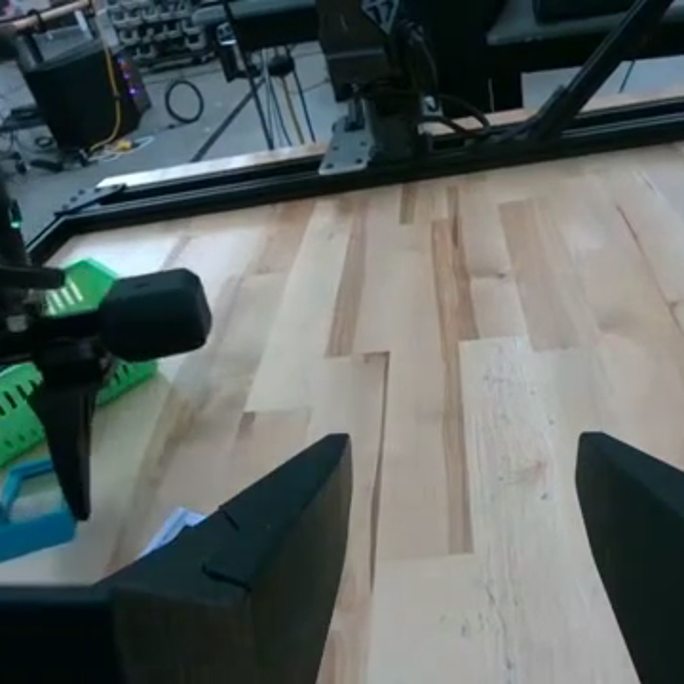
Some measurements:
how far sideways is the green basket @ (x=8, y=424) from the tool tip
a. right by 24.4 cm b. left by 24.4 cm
b. left by 24.4 cm

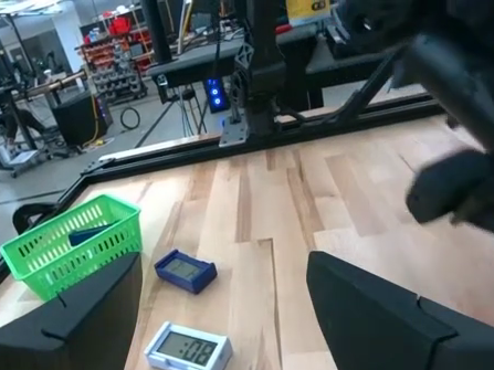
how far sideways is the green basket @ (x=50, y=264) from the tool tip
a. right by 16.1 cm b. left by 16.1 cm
b. left by 16.1 cm

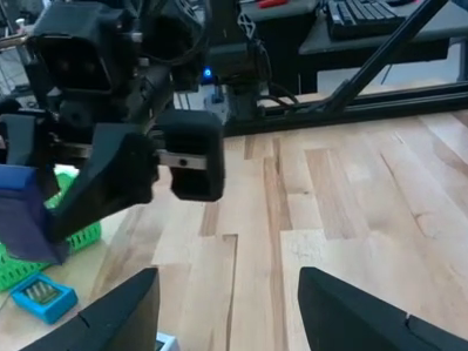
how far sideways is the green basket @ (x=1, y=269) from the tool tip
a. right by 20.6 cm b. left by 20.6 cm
b. left by 20.6 cm

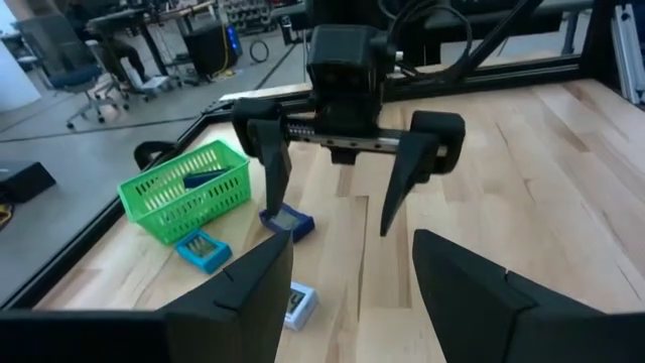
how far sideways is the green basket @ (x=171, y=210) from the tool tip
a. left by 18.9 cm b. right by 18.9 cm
a. left by 18.9 cm

